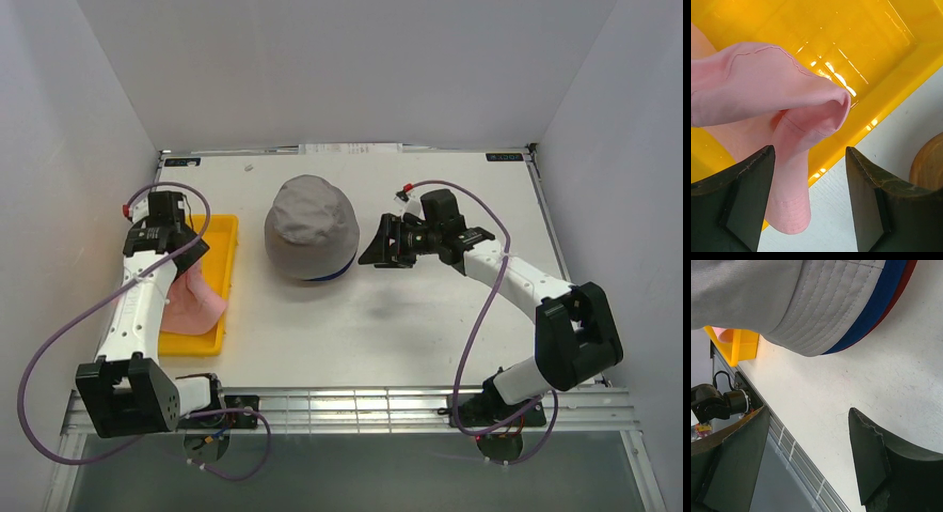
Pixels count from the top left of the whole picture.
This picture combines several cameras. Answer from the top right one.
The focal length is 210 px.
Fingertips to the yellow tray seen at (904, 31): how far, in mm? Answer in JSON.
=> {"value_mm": 232}
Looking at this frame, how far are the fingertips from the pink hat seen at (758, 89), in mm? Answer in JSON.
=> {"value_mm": 56}
